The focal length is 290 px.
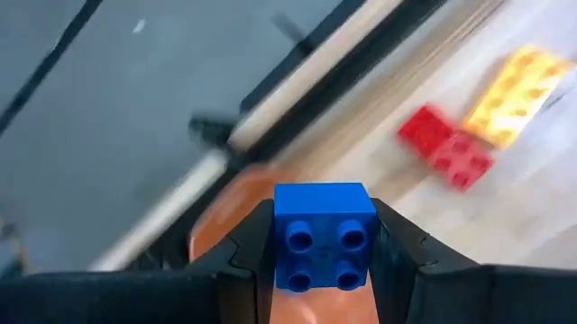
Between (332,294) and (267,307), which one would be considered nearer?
(267,307)

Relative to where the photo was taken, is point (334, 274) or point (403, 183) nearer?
point (334, 274)

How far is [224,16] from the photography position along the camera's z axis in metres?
1.185

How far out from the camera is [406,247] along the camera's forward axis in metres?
0.069

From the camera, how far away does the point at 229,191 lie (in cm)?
21.6

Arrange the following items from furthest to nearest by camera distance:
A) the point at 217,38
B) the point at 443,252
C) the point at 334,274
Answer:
the point at 217,38, the point at 334,274, the point at 443,252

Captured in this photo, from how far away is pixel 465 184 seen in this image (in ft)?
0.665

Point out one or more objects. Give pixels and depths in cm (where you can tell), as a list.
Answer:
- blue block (325,243): 8.8 cm
- orange tray (226,226)

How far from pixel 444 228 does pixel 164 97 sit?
4.268 feet

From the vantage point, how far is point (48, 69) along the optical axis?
4.809 ft

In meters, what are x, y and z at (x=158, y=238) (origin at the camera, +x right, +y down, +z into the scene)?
(-0.124, 0.069, 0.272)

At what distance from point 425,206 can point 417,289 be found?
0.186m

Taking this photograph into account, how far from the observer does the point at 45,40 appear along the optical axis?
1453 mm

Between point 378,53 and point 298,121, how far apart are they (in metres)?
0.083

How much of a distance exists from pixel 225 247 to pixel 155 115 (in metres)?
1.386

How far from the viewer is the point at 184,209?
261 mm

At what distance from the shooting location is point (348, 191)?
3.91 inches

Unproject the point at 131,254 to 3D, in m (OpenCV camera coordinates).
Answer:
(-0.157, 0.088, 0.286)
